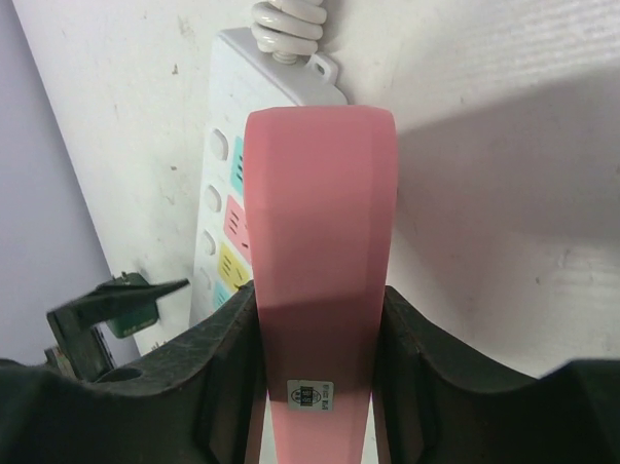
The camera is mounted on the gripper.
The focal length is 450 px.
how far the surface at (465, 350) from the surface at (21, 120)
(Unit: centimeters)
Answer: 77.0cm
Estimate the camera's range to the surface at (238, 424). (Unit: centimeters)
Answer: 9.1cm
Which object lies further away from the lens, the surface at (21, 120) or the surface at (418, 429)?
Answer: the surface at (21, 120)
